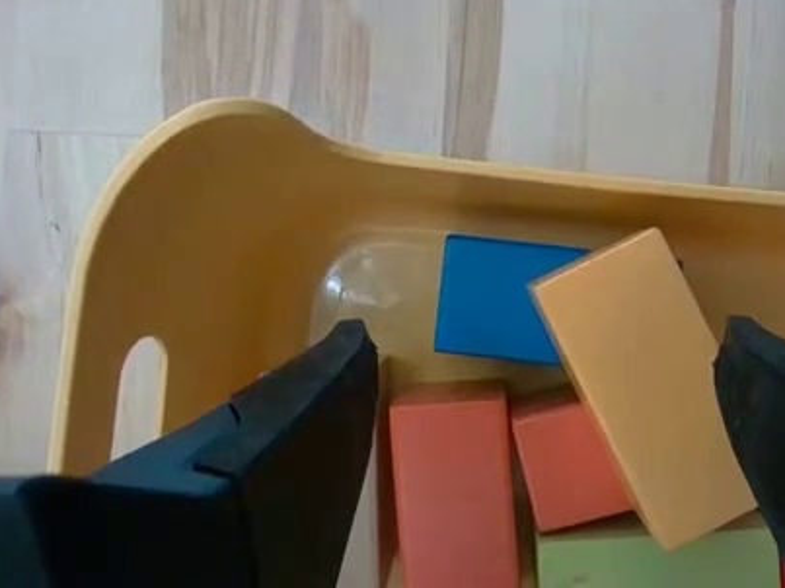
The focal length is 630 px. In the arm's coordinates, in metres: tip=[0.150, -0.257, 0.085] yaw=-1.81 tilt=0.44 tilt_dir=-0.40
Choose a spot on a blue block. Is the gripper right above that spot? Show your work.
Blue block: at (497, 294)
Where the gripper would land: (510, 336)
Offset right in the image ≈ -0.004 m
Offset up in the image ≈ 0.010 m
Image right, in the arm's axes = (cos(yaw), sin(yaw)) = (cos(-1.81), sin(-1.81)) = (-0.237, -0.972)
Image up, in the arm's axes = (-sin(yaw), cos(yaw)) = (0.972, -0.237)
Move = offset right * image right + offset up * image up = -0.004 * (-0.237, -0.972) + 0.010 * (0.972, -0.237) = (0.011, 0.002) m
Goal = tip + move = (0.150, -0.257) + (0.011, 0.002) = (0.161, -0.255) m
Distance to move = sqrt(0.011^2 + 0.002^2) = 0.011 m
Lined up (within 0.02 m)? 0.011 < 0.02, so yes
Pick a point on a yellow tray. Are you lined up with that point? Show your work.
Yellow tray: at (209, 207)
Where the gripper would land: (510, 336)
Offset right in the image ≈ -0.069 m
Offset up in the image ≈ 0.030 m
Image right, in the arm's axes = (cos(yaw), sin(yaw)) = (cos(-1.81), sin(-1.81)) = (-0.237, -0.972)
Image up, in the arm's axes = (-sin(yaw), cos(yaw)) = (0.972, -0.237)
Move = offset right * image right + offset up * image up = -0.069 * (-0.237, -0.972) + 0.030 * (0.972, -0.237) = (0.046, 0.060) m
Goal = tip + move = (0.150, -0.257) + (0.046, 0.060) = (0.196, -0.197) m
Distance to move = sqrt(0.046^2 + 0.060^2) = 0.076 m
Lined up (within 0.02 m)? 0.076 >= 0.02, so no
